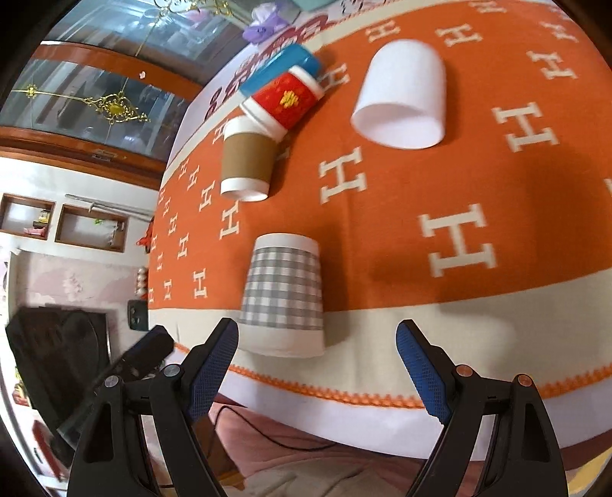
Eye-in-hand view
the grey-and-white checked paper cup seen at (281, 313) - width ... 5.7 centimetres.
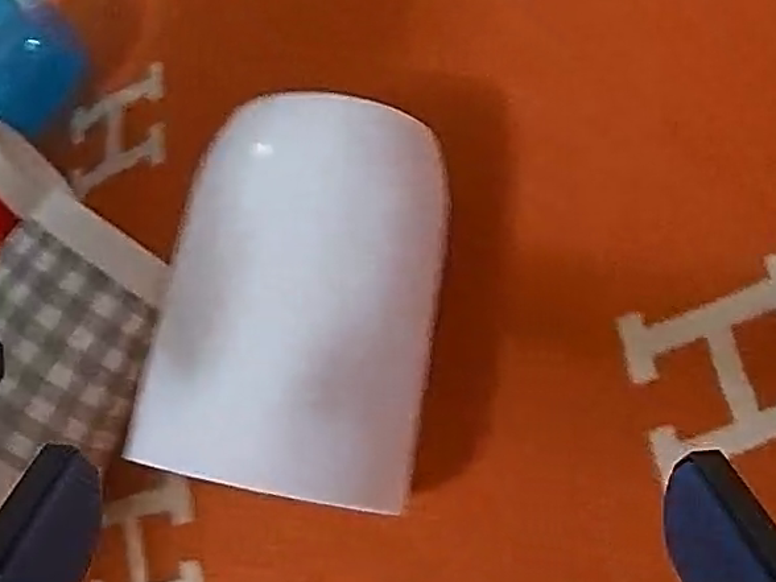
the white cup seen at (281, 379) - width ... 6.2 centimetres.
